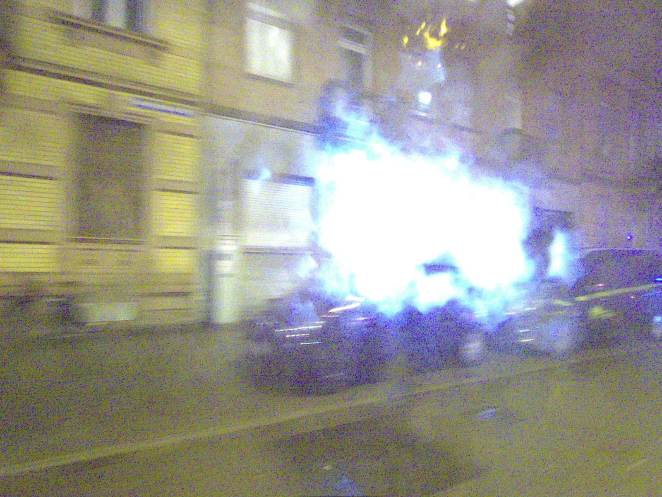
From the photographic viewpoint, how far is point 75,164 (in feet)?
24.3

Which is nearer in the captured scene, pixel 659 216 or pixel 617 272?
pixel 617 272

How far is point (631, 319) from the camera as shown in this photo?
25.0 ft

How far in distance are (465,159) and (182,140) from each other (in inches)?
307

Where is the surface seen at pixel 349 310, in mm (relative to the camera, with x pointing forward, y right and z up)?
(4795, 222, -702)

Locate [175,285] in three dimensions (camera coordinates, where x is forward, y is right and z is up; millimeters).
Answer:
(7957, -3002, -690)

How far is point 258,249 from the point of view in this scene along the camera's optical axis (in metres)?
8.85

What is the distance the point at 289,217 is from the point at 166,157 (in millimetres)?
2836

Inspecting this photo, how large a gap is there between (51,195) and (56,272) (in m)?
1.25

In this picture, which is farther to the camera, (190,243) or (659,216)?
(659,216)

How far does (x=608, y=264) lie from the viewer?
744 centimetres

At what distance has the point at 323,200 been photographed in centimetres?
959

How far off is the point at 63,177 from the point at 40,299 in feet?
6.65

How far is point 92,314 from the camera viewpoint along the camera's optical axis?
23.6 feet

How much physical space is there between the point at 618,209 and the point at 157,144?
17.0 m

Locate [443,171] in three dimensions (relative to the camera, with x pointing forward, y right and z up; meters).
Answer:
(11.39, 3.17, 2.09)

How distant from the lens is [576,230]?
48.1 ft

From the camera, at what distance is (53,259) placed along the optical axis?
7123mm

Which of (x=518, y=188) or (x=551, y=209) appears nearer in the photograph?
(x=518, y=188)

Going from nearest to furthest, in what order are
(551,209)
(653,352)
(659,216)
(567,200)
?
1. (653,352)
2. (567,200)
3. (551,209)
4. (659,216)

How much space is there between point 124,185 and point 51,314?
2.49 m

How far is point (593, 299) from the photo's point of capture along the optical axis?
7.00m

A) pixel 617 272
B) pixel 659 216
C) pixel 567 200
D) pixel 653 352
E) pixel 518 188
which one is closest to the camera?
pixel 617 272
